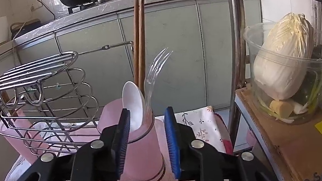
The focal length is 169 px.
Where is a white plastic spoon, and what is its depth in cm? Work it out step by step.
Position in the image: (133, 105)
Endpoints: (127, 81), (140, 126)
Apparent span = sqrt((140 - 127)^2 + (126 - 81)^2) = 47 px
Physical span ≈ 4.6 cm
Distance = focal length * physical span / apparent span = 169 * 4.6 / 47 = 16.5 cm
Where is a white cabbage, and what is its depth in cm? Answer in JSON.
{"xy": [284, 59], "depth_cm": 21.7}
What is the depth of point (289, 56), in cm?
21.1
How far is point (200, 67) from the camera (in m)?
0.904
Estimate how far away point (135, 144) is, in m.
0.156
